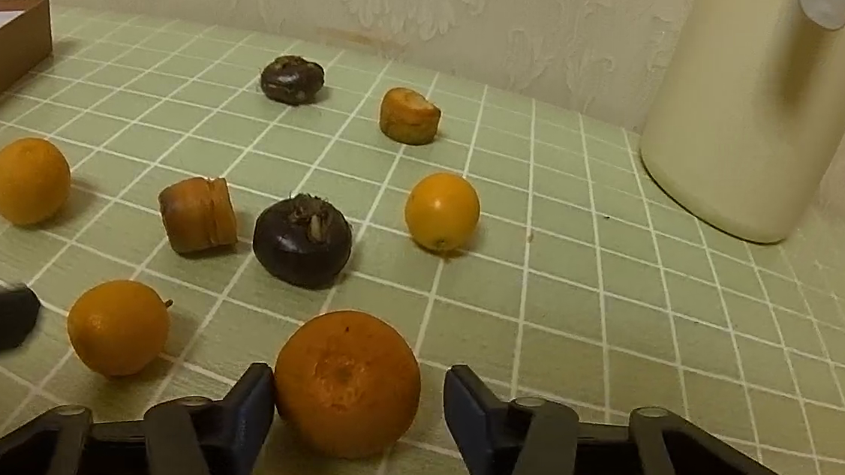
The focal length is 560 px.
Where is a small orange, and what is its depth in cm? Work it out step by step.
Position in the image: (346, 375)
Endpoints: (347, 311), (347, 457)
Size in pixels = 457 - 311 = 146 px
Actual size: about 4.2 cm
Distance from the camera = focal length * actual size / size in pixels = 560 * 4.2 / 146 = 16.1 cm
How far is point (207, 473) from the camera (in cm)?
7.3
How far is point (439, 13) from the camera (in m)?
0.422
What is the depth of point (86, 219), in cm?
23.4
